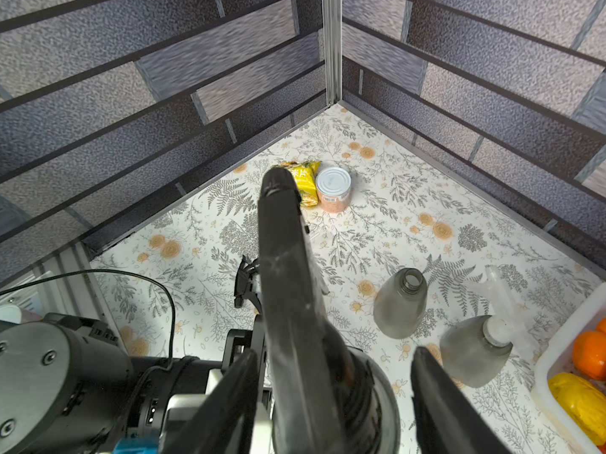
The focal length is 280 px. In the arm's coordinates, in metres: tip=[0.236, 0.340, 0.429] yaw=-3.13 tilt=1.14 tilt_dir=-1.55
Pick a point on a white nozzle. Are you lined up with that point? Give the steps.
White nozzle: at (502, 324)
Spot straight below the gripper: (337, 429)
Error right in the picture ≈ 0.189 m
Error up in the picture ≈ 0.085 m
Picture right, in the arm's axes = (cos(yaw), sin(yaw)) = (cos(-3.13), sin(-3.13)) = (-1.000, -0.012)
Picture up, in the arm's axes = (-sin(yaw), cos(yaw)) = (0.012, -1.000)
Move = error right · picture right + error up · picture up = 0.189 · (-1.000, -0.012) + 0.085 · (0.012, -1.000) = (-0.188, -0.087) m
New position = tip + move = (0.236, 0.340) + (-0.188, -0.087) = (0.048, 0.253) m
Distance to move = √((-0.188)² + (-0.087)²) = 0.207 m
Lined up (within 0.02 m)? 0.207 ≥ 0.02, so no
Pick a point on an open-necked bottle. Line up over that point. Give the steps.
Open-necked bottle: at (400, 307)
Spot straight below the gripper: (337, 429)
Error right in the picture ≈ 0.089 m
Error up in the picture ≈ 0.125 m
Picture right, in the arm's axes = (cos(yaw), sin(yaw)) = (cos(-3.13), sin(-3.13)) = (-1.000, -0.012)
Picture up, in the arm's axes = (-sin(yaw), cos(yaw)) = (0.012, -1.000)
Move = error right · picture right + error up · picture up = 0.089 · (-1.000, -0.012) + 0.125 · (0.012, -1.000) = (-0.087, -0.126) m
New position = tip + move = (0.236, 0.340) + (-0.087, -0.126) = (0.149, 0.214) m
Distance to move = √((-0.087)² + (-0.126)²) = 0.153 m
Lined up before the move (within 0.02 m)? 0.153 ≥ 0.02, so no
